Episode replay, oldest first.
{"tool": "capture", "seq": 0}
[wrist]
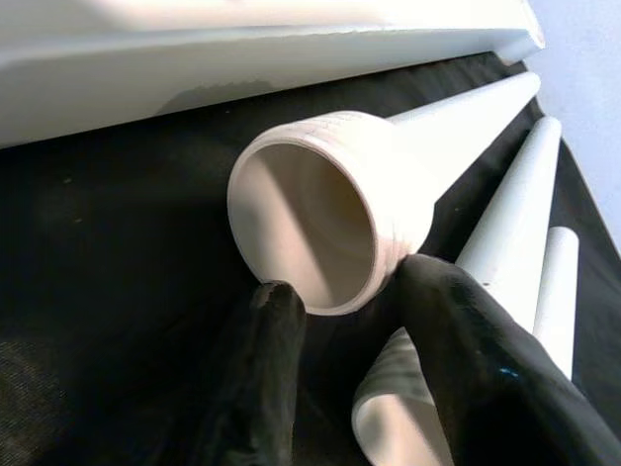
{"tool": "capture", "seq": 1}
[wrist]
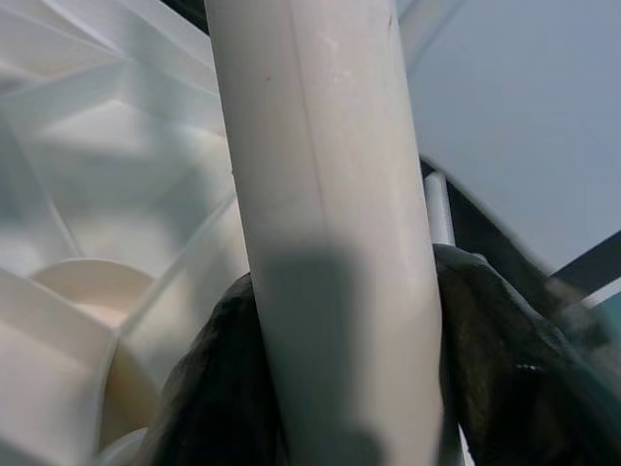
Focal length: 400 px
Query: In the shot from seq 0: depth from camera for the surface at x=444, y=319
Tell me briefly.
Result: Maybe 72 mm.
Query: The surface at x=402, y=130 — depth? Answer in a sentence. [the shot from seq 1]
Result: Its depth is about 67 mm.
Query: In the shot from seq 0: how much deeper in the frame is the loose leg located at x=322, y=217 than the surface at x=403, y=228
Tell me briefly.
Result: 27 mm.
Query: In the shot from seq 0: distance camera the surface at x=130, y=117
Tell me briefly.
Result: About 103 mm.
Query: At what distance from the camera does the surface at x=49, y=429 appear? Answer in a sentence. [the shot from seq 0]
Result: The camera is 80 mm from the surface at x=49, y=429.
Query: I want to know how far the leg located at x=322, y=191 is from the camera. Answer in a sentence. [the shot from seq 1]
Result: The leg located at x=322, y=191 sits about 63 mm away.
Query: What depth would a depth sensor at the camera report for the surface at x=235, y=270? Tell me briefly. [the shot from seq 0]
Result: 117 mm.
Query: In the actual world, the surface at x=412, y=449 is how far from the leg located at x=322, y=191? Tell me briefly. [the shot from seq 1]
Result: Around 45 mm, point to point.
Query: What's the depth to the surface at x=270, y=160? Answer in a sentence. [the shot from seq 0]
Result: The depth is 110 mm.
